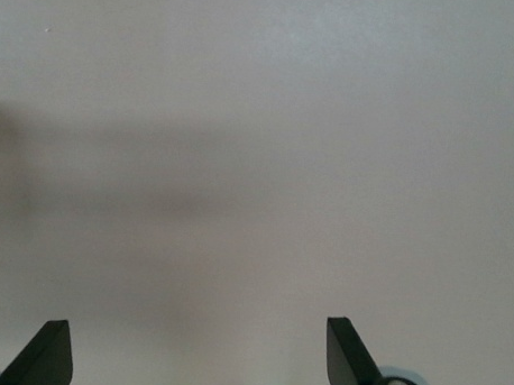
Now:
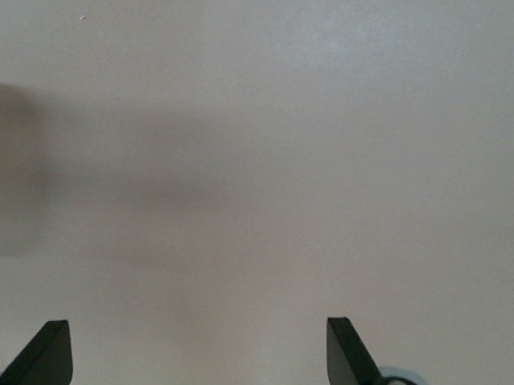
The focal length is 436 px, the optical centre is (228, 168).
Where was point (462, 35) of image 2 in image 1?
[420, 17]
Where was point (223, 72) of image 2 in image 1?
[189, 72]
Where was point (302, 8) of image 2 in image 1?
[260, 3]
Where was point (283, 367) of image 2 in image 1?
[274, 360]
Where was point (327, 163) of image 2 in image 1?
[298, 154]
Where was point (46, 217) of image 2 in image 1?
[29, 227]
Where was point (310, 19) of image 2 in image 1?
[268, 13]
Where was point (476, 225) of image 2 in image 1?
[452, 204]
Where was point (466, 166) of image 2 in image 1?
[436, 146]
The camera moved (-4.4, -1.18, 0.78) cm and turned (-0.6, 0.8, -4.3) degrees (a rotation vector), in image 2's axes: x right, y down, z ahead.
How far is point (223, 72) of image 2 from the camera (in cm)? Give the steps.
Match in image 1: (189, 72)
Lens distortion: small
Without the rotation = (189, 72) rotated by (0.6, -0.8, 4.3) degrees = (190, 64)
Disparity in x = 190 - 223 = -33 px
Pixels from centre = 190 - 228 = -38 px
Depth = (focal length * move right - pixels from centre * move ahead) / disparity = (436 * (-4.4) - (-38) * 0.78) / (-33) = (-1918.4 - (-29.64)) / (-33) = -1888.76 / (-33) = 57.2 cm
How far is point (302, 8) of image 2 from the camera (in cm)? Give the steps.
Match in image 1: (260, 3)
Lens distortion: small
Without the rotation = (260, 3) rotated by (0.6, -0.8, 4.3) degrees = (266, 1)
Disparity in x = 266 - 302 = -36 px
Pixels from centre = 266 - 228 = 38 px
Depth = (focal length * move right - pixels from centre * move ahead) / disparity = (436 * (-4.4) - 38 * 0.78) / (-36) = (-1918.4 - 29.64) / (-36) = -1948.04 / (-36) = 54.1 cm
